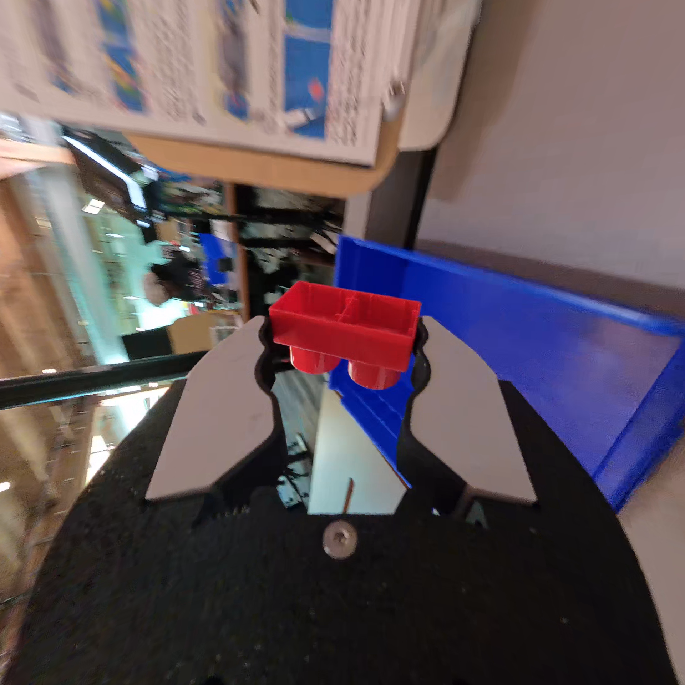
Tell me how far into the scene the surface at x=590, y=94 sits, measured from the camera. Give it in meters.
0.200 meters, roughly.
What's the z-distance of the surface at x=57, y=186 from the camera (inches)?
The depth is 177.7 inches.
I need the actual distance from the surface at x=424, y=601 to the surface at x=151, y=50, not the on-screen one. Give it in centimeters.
About 34.2 centimeters.
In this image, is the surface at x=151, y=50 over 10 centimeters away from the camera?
yes
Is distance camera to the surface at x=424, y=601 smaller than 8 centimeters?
yes
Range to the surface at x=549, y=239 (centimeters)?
Roughly 23.6 centimeters.
